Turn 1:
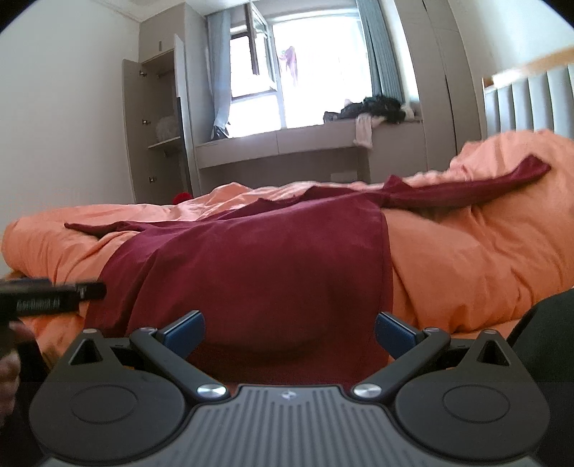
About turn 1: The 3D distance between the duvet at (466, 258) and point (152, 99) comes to 2.72 m.
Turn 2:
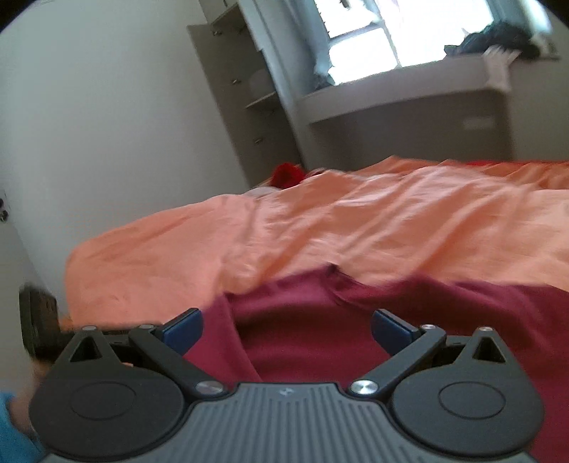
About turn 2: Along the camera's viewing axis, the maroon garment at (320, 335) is 0.25 m out.
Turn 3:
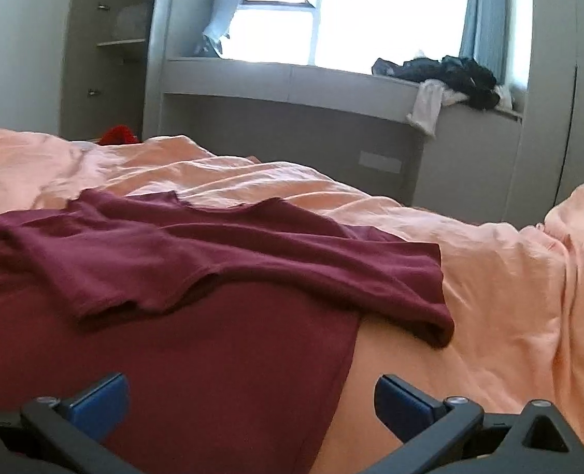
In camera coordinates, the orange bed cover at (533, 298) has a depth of 0.35 m.
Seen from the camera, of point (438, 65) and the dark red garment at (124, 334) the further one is point (438, 65).
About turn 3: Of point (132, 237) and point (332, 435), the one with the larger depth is point (132, 237).
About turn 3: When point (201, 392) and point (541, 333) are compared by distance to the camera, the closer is point (201, 392).
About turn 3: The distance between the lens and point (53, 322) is 0.19 m.
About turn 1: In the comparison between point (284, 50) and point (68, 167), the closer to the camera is point (68, 167).
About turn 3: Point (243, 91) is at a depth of 1.81 m.
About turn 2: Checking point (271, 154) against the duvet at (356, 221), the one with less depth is the duvet at (356, 221).
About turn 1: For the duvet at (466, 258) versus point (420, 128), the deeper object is point (420, 128).
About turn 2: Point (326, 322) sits 0.26 m from the camera.
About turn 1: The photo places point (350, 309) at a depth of 0.24 m.
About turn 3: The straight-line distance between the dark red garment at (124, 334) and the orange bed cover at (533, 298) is 0.38 m.
